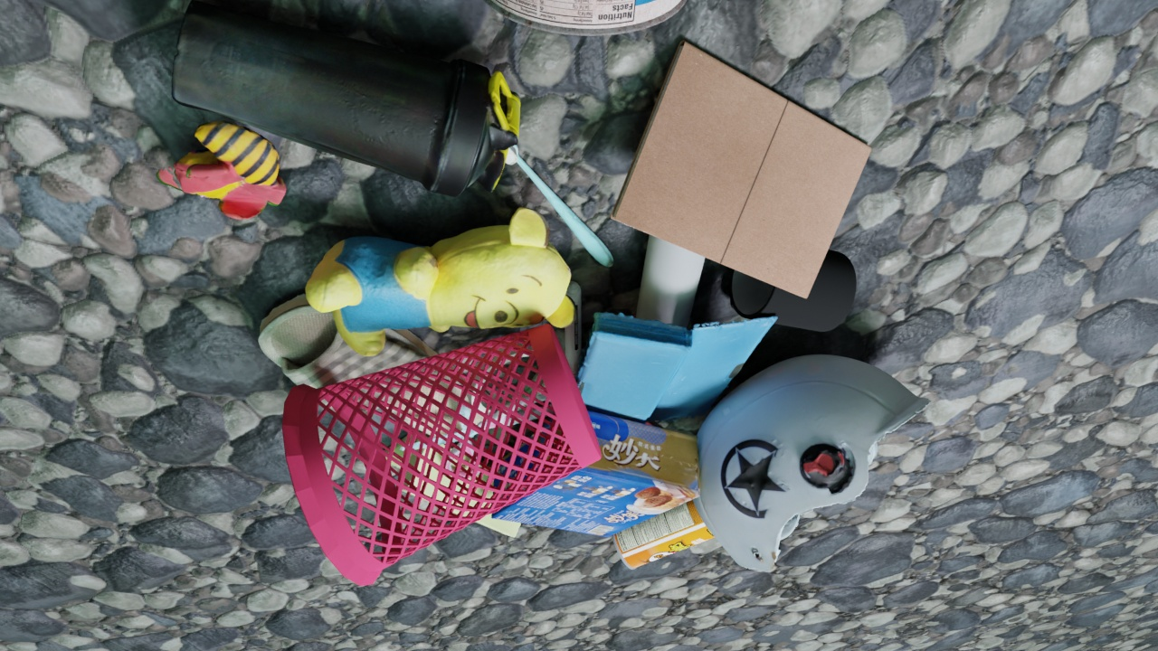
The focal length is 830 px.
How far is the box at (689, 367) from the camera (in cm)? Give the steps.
Opposite edges: (593, 317), (775, 322)
True size ≈ 18.0 cm
Size in pixels = √((775 − 593)² + (322 − 317)²) = 182 px
Distance = focal length × true size / size in pixels = 830 × 18.0 / 182 = 82.1 cm
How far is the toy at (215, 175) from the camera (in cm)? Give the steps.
Opposite edges: (188, 153), (281, 202)
True size ≈ 7.7 cm
Size in pixels = √((281 − 188)² + (202 − 153)²) = 105 px
Distance = focal length × true size / size in pixels = 830 × 7.7 / 105 = 60.9 cm
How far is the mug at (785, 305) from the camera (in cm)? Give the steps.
Opposite edges: (733, 308), (857, 281)
True size ≈ 12.1 cm
Size in pixels = √((857 − 733)² + (308 − 281)²) = 127 px
Distance = focal length × true size / size in pixels = 830 × 12.1 / 127 = 79.1 cm
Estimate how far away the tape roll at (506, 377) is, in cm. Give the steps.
Opposite edges: (506, 334), (523, 414)
True size ≈ 8.3 cm
Size in pixels = √((523 − 506)² + (414 − 334)²) = 82 px
Distance = focal length × true size / size in pixels = 830 × 8.3 / 82 = 84.0 cm
